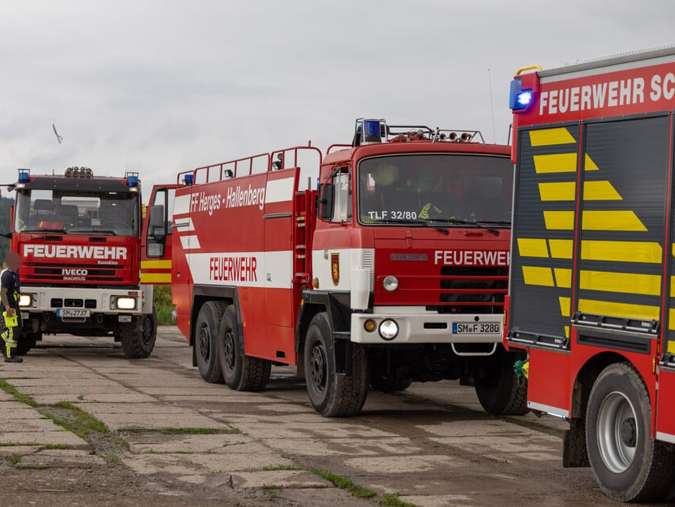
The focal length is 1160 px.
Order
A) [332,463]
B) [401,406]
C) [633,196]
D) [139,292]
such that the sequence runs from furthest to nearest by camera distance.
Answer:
1. [139,292]
2. [401,406]
3. [332,463]
4. [633,196]

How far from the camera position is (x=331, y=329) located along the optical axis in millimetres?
12024

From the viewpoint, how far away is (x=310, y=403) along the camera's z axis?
13955mm

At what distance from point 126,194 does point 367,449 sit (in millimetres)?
11223

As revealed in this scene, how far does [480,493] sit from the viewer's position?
8.20 metres

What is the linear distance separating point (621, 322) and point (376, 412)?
18.2ft

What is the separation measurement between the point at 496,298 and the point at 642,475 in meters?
4.36

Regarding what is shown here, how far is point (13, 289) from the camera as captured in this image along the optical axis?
1838 cm

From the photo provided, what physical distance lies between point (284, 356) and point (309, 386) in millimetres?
830

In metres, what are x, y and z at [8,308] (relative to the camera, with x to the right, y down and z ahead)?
(-5.18, 0.86, 18.24)

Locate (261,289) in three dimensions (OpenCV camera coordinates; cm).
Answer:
(-94, 45, 1429)

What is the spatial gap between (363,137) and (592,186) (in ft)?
15.1

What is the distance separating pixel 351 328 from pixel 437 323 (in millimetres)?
864

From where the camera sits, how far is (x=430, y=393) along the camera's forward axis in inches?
611

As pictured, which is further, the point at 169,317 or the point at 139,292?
the point at 169,317

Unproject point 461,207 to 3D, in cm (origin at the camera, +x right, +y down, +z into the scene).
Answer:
(128, -47, 1194)

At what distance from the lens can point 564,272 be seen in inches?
337

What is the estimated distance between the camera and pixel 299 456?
384 inches

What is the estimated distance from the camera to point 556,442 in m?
10.9

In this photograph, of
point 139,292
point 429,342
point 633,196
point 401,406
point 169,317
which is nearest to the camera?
point 633,196

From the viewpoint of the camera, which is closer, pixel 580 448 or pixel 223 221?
pixel 580 448

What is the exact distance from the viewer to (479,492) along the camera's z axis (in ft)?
27.1

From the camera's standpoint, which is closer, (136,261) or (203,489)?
(203,489)
